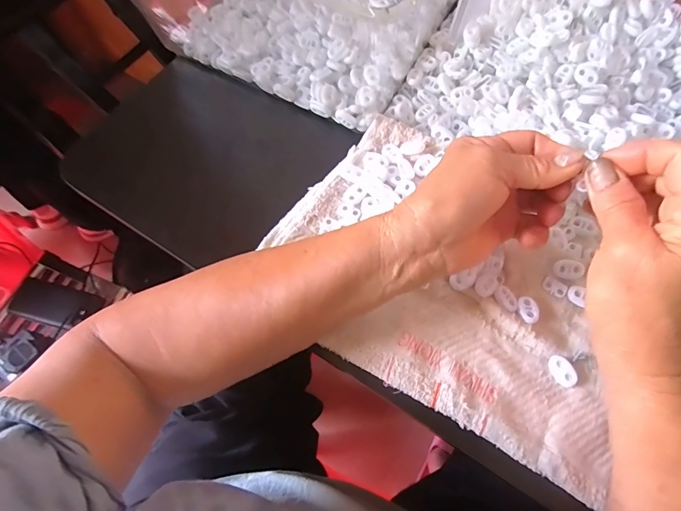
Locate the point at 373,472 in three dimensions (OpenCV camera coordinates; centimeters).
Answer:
(7.4, 48.2, 89.0)

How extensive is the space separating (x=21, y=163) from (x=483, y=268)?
885 mm

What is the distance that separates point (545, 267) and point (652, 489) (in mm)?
158

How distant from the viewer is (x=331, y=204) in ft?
1.131

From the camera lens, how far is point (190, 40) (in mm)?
419

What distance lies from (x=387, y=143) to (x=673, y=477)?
301mm

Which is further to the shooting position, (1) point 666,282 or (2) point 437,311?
(2) point 437,311

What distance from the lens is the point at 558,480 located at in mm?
261

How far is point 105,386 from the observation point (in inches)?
9.81

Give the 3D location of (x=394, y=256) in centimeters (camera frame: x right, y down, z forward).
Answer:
(3.4, 0.0, 24.7)

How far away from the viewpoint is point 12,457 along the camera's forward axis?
188 mm

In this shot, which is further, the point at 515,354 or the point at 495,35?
the point at 495,35

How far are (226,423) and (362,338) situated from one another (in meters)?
0.216

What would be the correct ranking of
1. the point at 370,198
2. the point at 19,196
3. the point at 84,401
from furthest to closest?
the point at 19,196, the point at 370,198, the point at 84,401

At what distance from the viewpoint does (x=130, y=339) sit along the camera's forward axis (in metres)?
0.261

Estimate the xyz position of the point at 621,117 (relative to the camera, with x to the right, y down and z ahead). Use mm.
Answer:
(261, -128, 358)

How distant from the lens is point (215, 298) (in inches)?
10.34

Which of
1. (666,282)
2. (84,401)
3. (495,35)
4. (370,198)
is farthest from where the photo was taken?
(495,35)

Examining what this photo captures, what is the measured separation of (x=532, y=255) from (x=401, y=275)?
0.134 metres

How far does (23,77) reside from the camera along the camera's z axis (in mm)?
625

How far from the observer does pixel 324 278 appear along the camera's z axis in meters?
0.251

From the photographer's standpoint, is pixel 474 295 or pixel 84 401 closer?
pixel 84 401

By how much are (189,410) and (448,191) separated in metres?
0.359
